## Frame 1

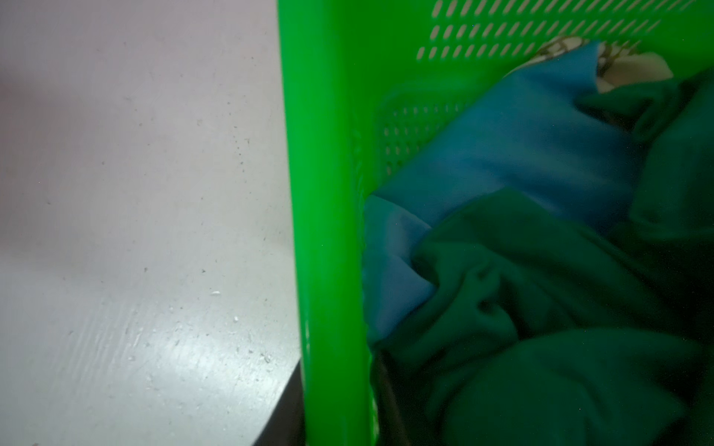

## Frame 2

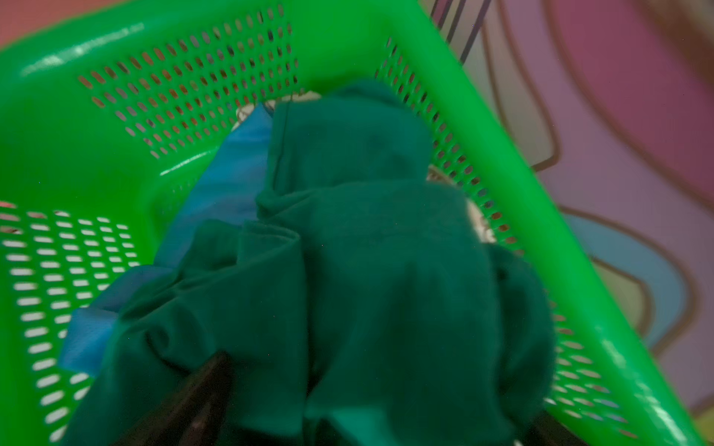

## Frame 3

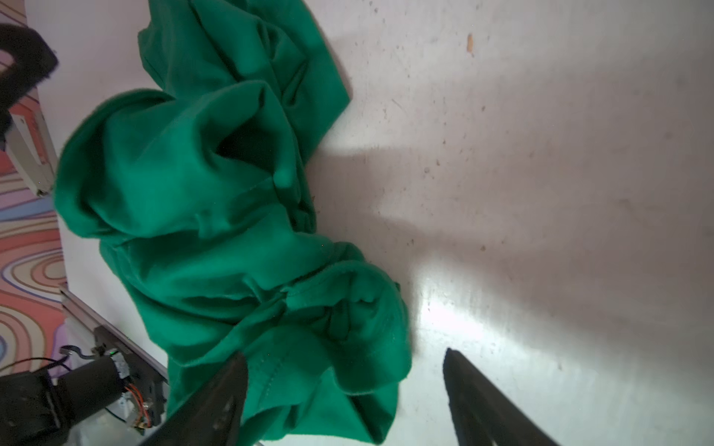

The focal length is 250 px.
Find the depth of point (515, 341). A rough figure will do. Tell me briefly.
Roughly 12 centimeters from the viewpoint.
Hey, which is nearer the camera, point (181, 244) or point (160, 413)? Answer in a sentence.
Point (181, 244) is closest.
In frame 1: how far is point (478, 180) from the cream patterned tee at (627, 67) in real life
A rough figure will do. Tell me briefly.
roughly 11 centimeters
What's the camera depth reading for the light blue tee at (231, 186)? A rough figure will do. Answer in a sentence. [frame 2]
It's roughly 19 centimeters from the lens.
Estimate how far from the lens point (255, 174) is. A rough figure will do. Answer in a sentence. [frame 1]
The camera is 16 centimeters from point (255, 174).
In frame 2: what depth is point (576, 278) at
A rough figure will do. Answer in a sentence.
It's 12 centimeters away.
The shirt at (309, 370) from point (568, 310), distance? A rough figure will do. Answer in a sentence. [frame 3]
I get 12 centimeters.
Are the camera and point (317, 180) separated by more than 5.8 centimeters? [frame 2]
yes
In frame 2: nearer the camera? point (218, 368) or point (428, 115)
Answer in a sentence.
Point (218, 368) is closest.
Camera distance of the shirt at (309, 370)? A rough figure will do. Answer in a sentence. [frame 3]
The depth is 13 centimeters.
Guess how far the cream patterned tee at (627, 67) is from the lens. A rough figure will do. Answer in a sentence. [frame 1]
The cream patterned tee at (627, 67) sits about 15 centimeters away.
